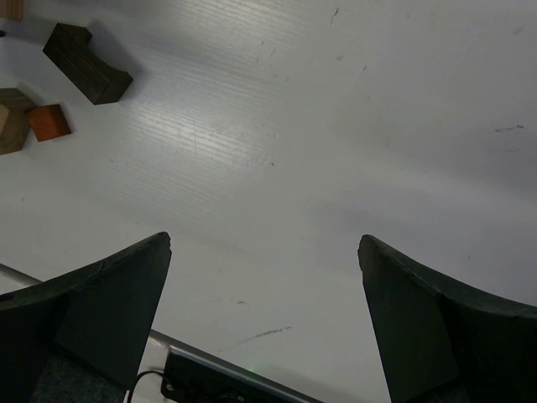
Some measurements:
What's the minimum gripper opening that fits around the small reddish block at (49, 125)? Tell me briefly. Looks like 3.2 cm.
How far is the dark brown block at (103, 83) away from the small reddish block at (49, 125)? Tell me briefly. Looks like 9.1 cm.
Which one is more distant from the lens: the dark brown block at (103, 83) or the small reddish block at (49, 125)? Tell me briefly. The small reddish block.
